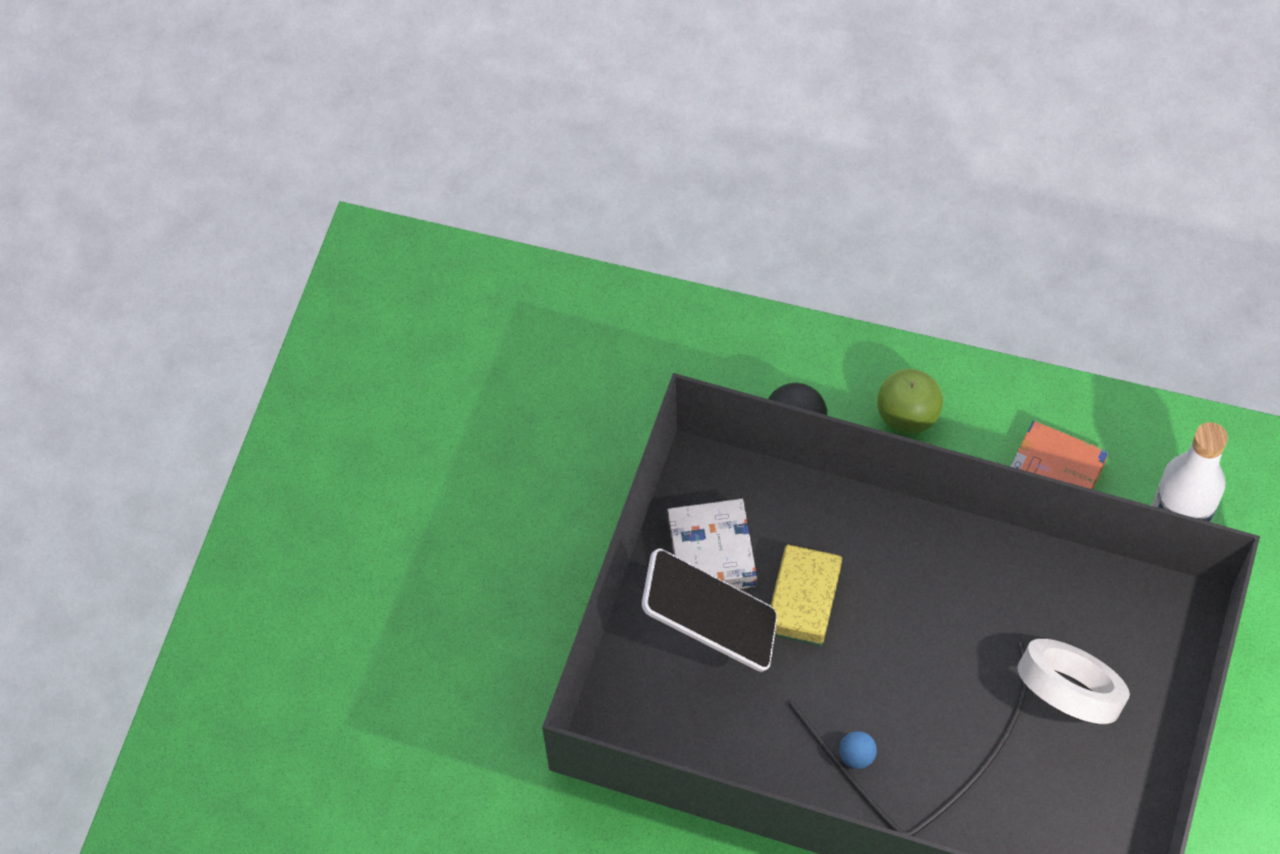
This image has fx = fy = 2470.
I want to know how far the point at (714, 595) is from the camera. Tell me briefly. Relative to the camera, the point at (714, 595) sits at a depth of 2.42 m.
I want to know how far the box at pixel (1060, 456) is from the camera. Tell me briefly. Relative to the camera, the box at pixel (1060, 456) sits at a depth of 2.55 m.
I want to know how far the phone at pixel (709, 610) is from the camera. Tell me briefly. Relative to the camera, the phone at pixel (709, 610) sits at a depth of 2.41 m.
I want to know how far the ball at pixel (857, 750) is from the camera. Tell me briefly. Relative to the camera, the ball at pixel (857, 750) sits at a depth of 2.39 m.
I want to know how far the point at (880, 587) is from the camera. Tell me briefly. Relative to the camera, the point at (880, 587) sits at a depth of 2.51 m.
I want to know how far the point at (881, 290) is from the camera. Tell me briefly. Relative to the camera, the point at (881, 290) sits at a depth of 3.38 m.
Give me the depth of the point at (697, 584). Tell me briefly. From the viewpoint of this photo, the point at (697, 584) is 2.42 m away.
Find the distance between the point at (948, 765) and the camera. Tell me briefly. From where the picture was taken, the point at (948, 765) is about 2.42 m away.
